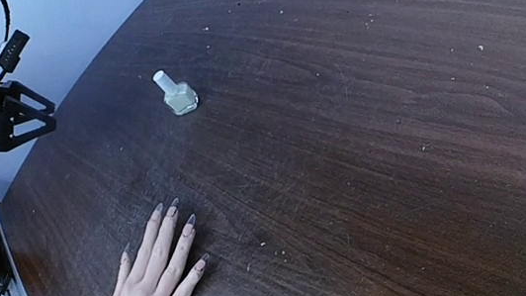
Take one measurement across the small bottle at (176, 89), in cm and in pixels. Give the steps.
Physical size: about 3.5 cm
Edges: (164, 100), (185, 82)
Size in the image = sqrt((185 - 164)^2 + (100 - 82)^2) = 28 px
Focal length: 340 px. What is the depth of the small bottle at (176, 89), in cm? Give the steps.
Distance from the camera = focal length * physical size / size in the image = 340 * 3.5 / 28 = 42.5 cm
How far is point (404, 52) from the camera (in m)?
0.333
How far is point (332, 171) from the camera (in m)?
0.297
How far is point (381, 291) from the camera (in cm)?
22.6
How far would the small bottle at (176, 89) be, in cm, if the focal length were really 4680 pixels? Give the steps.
Distance from the camera = focal length * physical size / size in the image = 4680 * 3.5 / 28 = 585.0 cm
